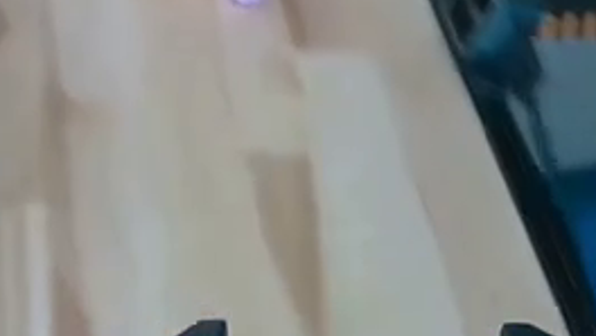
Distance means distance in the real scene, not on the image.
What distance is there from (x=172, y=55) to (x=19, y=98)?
3.23 inches

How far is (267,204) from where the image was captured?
361 mm

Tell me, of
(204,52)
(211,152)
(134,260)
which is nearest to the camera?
(134,260)

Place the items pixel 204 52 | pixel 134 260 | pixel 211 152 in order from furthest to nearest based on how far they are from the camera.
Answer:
pixel 204 52 > pixel 211 152 > pixel 134 260

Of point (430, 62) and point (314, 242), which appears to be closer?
point (314, 242)

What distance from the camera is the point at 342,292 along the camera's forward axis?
343mm

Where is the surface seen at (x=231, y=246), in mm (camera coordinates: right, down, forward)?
(-31, 38, 344)

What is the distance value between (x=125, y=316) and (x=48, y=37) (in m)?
0.160

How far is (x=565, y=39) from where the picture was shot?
1833 millimetres

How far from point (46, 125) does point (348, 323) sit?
17.4 cm

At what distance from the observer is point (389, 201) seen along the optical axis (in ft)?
1.236

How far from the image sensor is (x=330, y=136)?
0.392 metres

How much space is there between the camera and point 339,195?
37.2 centimetres

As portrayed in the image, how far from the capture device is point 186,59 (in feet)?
1.310

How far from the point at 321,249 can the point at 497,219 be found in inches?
3.92

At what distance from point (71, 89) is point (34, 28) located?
4.3cm

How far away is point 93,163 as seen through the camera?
0.353 metres

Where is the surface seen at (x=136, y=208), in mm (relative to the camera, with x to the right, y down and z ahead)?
(-76, 20, 345)

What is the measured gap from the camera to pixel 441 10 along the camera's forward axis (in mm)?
445

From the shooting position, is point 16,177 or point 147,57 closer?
point 16,177

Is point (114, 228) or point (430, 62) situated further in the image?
point (430, 62)

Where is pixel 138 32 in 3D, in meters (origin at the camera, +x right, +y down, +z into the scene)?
(-0.085, -0.072, 0.401)
